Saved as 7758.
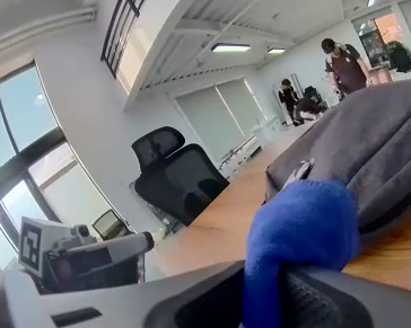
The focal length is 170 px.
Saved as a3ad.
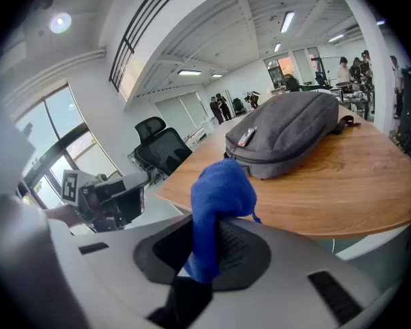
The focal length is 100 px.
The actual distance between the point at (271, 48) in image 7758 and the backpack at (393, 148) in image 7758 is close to 527.6 cm.
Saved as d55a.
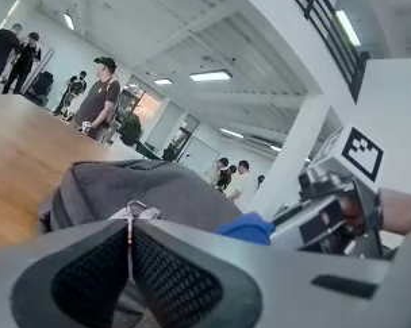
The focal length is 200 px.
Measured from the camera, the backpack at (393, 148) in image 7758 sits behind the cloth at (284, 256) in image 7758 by 4.2 cm.
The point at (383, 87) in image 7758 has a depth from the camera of 18.3 cm.
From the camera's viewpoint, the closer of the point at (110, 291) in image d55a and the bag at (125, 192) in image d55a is the point at (110, 291) in image d55a.
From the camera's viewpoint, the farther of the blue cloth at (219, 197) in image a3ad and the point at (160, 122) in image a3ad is the point at (160, 122) in image a3ad.
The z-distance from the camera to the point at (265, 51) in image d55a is 253.7 cm.
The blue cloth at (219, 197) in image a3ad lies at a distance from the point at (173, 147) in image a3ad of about 102.8 cm.
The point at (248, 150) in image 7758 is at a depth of 488.5 cm.
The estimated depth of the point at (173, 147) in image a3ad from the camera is 104.0 cm.
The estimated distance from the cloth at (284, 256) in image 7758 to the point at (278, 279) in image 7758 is 1.6 cm.
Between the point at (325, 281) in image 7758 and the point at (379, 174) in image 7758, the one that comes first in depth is the point at (325, 281) in image 7758.
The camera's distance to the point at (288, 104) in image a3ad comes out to 23.7 cm.
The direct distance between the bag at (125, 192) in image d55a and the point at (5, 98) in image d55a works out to 67.1 cm.
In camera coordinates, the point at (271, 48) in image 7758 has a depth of 402.2 cm.
